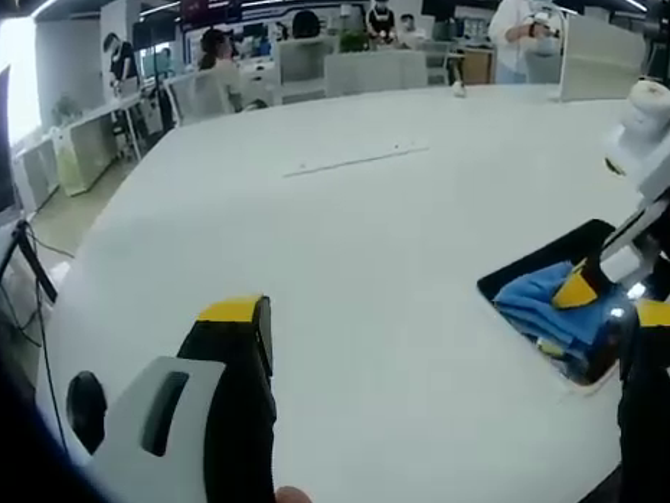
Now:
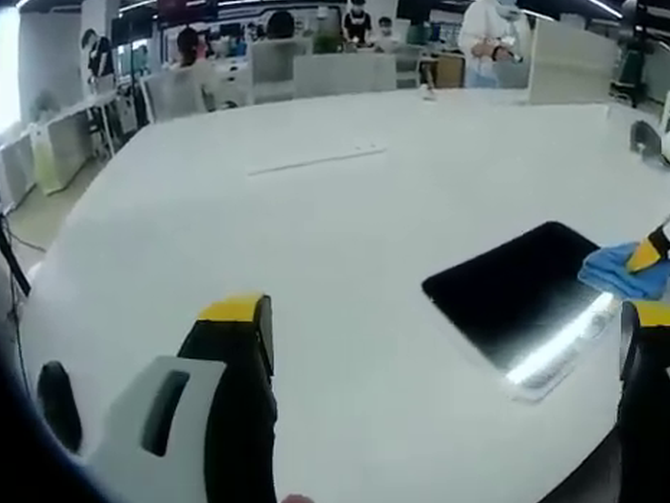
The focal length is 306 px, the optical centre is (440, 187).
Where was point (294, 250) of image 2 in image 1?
[334, 252]
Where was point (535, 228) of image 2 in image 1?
[580, 226]
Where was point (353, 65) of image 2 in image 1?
[380, 63]
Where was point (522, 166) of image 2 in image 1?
[558, 164]
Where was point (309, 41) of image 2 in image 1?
[334, 39]
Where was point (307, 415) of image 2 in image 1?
[354, 424]
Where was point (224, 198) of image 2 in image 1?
[257, 199]
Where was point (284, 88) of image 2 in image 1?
[312, 87]
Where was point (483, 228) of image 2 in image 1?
[525, 229]
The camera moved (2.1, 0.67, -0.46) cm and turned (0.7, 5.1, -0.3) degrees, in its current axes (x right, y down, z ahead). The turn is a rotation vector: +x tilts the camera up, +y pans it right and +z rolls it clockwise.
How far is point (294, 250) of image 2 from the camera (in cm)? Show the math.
In image 1: (334, 252)
Lens distortion: too large to triangulate
Estimated depth ≈ 36.6 cm
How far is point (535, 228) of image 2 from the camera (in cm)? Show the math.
In image 1: (580, 226)
Lens distortion: too large to triangulate
Estimated depth ≈ 44.5 cm
